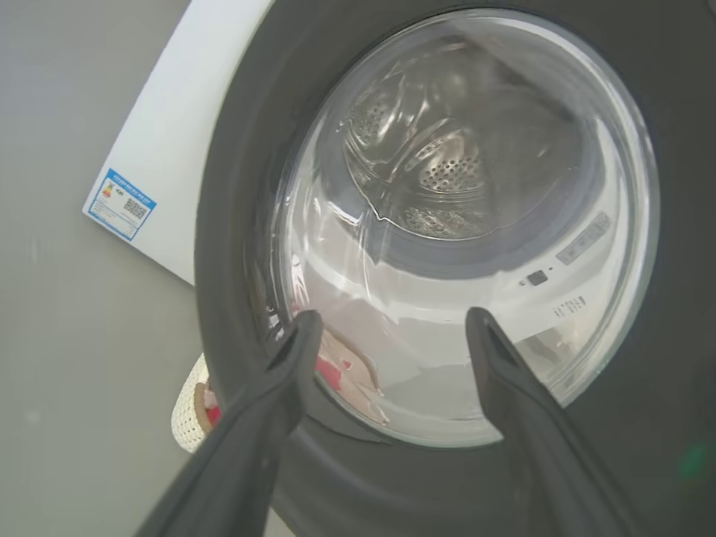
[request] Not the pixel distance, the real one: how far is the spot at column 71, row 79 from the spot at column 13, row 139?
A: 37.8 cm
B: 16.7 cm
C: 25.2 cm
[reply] B: 16.7 cm
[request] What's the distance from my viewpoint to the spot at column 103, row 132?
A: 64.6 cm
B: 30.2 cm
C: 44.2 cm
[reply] A: 64.6 cm
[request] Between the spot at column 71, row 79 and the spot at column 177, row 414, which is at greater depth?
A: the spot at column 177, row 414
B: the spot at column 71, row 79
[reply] B: the spot at column 71, row 79
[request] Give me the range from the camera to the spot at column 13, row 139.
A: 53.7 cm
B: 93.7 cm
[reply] A: 53.7 cm
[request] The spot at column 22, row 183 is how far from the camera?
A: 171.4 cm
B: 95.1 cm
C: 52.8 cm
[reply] C: 52.8 cm
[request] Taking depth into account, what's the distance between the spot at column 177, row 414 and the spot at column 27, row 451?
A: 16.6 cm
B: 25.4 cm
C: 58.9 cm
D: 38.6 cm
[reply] A: 16.6 cm
